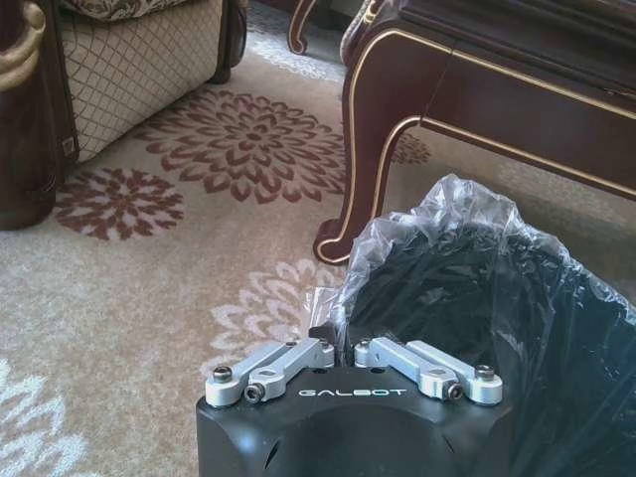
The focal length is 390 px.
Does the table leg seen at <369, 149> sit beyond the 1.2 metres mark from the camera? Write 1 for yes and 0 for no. 0
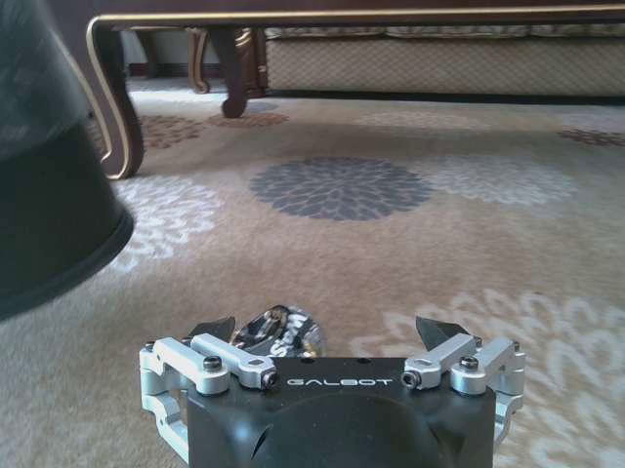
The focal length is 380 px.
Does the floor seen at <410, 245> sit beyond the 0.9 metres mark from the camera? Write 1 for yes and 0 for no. 0
